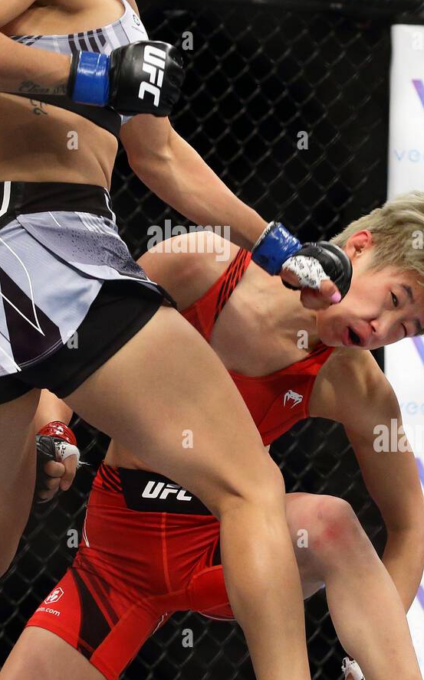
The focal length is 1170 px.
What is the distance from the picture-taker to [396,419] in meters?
1.89

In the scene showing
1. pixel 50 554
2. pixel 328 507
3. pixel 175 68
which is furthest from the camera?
pixel 50 554

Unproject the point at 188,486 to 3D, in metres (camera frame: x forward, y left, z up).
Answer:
(1.41, 0.03, -0.18)

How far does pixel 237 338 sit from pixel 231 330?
2cm

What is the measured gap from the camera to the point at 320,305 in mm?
1617

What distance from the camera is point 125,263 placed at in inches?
58.1

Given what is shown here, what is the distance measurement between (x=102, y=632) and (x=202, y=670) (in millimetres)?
1313

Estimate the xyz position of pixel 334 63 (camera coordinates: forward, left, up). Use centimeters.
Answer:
(285, -30, 68)

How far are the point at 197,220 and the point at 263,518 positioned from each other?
513 millimetres

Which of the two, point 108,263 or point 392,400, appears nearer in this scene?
point 108,263

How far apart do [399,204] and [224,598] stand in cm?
68

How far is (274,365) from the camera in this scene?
1.88 metres

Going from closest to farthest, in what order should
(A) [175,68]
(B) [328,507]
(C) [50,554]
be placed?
(A) [175,68]
(B) [328,507]
(C) [50,554]

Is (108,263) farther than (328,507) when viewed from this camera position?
No

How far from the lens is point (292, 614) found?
1.36 meters

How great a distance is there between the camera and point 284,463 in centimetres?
282

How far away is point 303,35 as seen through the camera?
9.69 feet

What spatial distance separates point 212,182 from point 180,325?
14.2 inches

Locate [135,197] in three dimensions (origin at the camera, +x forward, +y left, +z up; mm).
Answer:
(2993, 197, 366)

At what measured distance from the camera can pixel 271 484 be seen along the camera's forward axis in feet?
4.64

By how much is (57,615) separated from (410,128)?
4.41 feet

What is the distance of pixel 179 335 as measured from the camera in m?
1.42

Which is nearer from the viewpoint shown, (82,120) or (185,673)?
(82,120)
